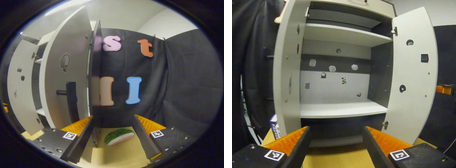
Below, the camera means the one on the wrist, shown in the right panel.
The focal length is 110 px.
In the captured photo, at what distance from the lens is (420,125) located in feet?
1.061

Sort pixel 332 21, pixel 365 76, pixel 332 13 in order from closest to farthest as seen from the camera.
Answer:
1. pixel 332 13
2. pixel 332 21
3. pixel 365 76

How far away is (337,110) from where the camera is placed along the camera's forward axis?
20.69 inches

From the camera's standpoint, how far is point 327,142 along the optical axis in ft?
1.613

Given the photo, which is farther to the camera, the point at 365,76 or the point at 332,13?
the point at 365,76

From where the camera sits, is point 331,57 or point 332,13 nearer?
point 332,13

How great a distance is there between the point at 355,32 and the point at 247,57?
71.4 centimetres

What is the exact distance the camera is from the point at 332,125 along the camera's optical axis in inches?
27.09

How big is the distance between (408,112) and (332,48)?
61.6 centimetres

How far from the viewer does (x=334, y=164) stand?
43.9cm

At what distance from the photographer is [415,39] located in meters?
0.370

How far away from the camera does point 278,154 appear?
60mm

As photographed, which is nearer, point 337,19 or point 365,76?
point 337,19

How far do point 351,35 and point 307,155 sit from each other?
0.806 metres

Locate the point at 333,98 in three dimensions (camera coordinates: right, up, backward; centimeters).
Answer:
(-6.9, -11.5, -73.3)

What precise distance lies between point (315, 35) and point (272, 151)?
61.8cm

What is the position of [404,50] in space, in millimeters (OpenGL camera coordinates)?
(293, 175, -444)

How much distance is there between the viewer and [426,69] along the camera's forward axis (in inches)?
12.96

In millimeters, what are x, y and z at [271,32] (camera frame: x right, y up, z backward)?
(-509, 415, -568)

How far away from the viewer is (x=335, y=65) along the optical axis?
2.330ft

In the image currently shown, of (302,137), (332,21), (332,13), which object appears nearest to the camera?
(302,137)

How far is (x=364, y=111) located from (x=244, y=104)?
32.21 inches

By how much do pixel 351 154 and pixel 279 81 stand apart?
639 mm
